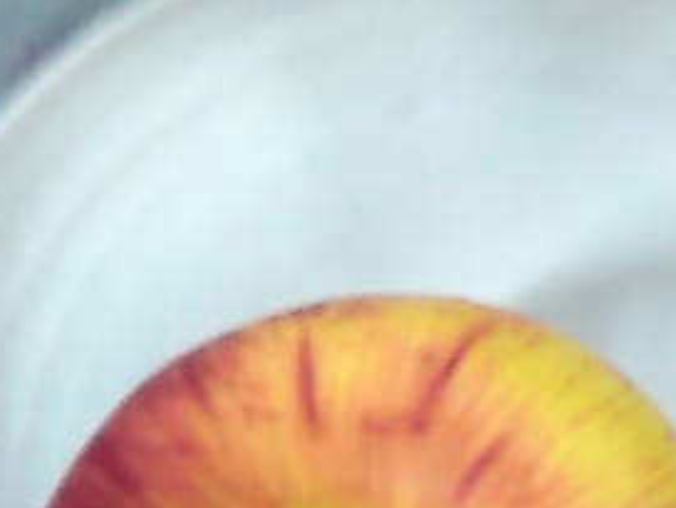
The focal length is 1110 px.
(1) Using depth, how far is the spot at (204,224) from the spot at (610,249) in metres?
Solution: Roughly 0.067 metres
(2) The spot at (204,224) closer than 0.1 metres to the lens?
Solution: No
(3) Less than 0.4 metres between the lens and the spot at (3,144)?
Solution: Yes
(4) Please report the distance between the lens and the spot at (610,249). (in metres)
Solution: Roughly 0.174 metres
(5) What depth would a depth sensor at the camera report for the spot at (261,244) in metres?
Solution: Roughly 0.189 metres
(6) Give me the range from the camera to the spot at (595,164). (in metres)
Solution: Roughly 0.173 metres
